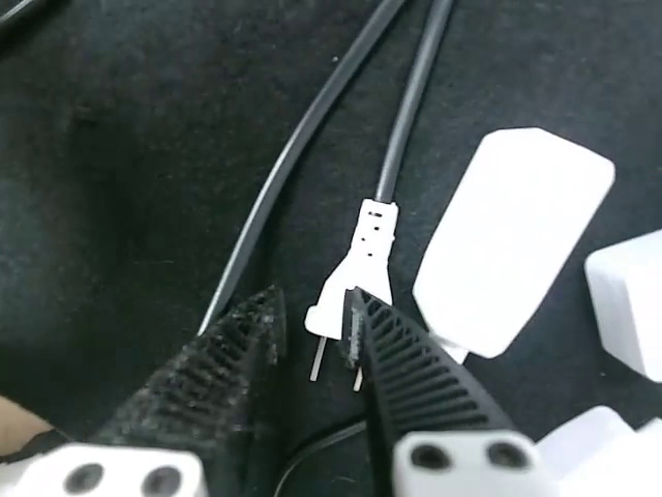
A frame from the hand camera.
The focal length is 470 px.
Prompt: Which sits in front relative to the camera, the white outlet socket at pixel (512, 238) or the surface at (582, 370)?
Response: the white outlet socket at pixel (512, 238)

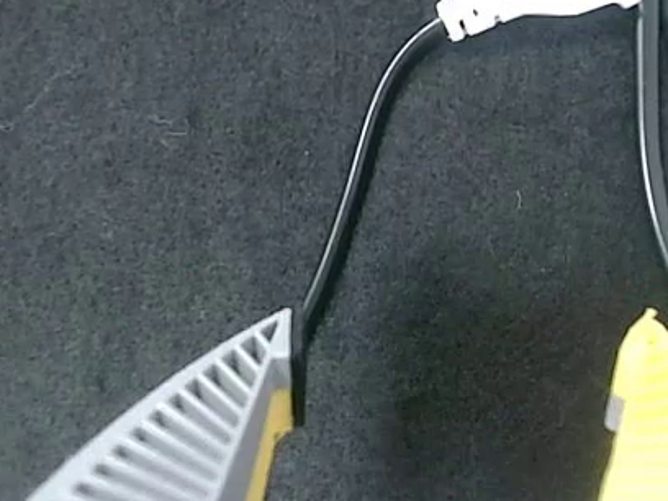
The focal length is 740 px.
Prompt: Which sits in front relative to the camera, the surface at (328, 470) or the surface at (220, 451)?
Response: the surface at (220, 451)

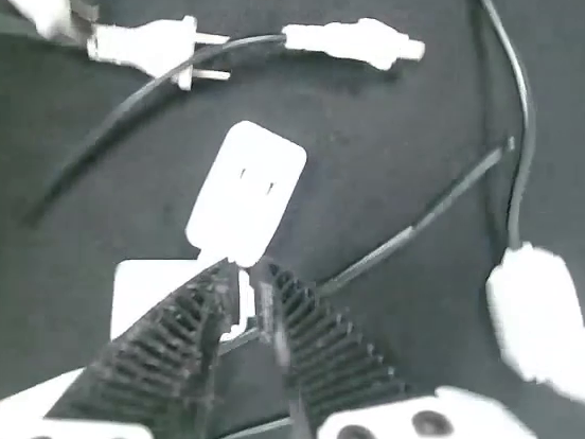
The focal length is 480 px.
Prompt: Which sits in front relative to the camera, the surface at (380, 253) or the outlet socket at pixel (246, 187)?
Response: the outlet socket at pixel (246, 187)

